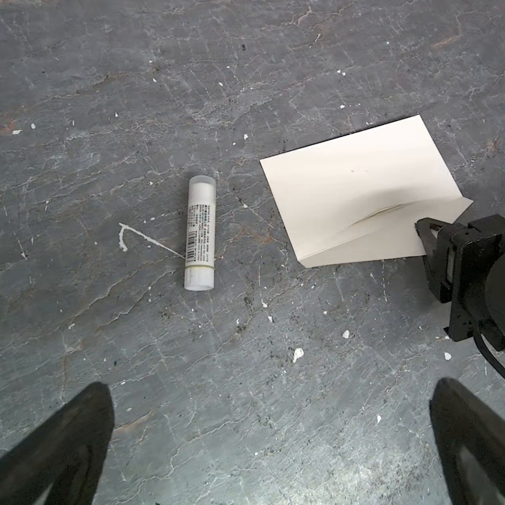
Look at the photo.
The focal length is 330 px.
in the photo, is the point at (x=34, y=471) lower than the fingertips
yes
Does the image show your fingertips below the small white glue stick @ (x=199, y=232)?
yes
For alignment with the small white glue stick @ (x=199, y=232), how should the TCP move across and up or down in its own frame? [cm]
6.2 cm to the left and 5.4 cm down
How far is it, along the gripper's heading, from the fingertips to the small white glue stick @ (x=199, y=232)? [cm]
approx. 19.1 cm
